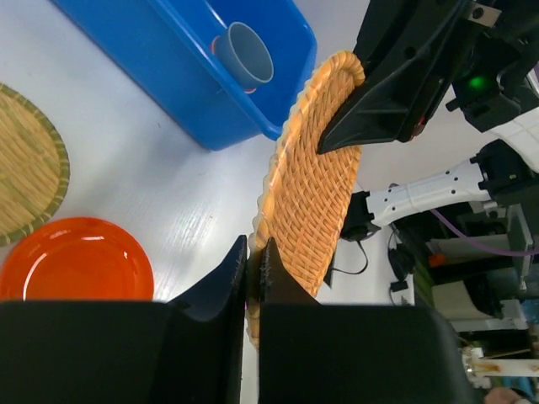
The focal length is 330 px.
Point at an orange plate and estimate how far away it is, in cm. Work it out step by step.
Position in the image: (77, 258)
Edge pixels: (7, 258), (147, 259)
Apparent size = √((147 − 7)² + (259 − 258)²) = 140 px
Physical size ≈ 13.7 cm
Depth = focal length × physical size ÷ apparent size = 330 × 13.7 ÷ 140 = 32.3 cm
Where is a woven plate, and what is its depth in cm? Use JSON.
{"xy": [34, 163], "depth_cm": 33.7}
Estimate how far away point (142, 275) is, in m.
0.392
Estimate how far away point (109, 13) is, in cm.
40.2
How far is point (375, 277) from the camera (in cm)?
90.2
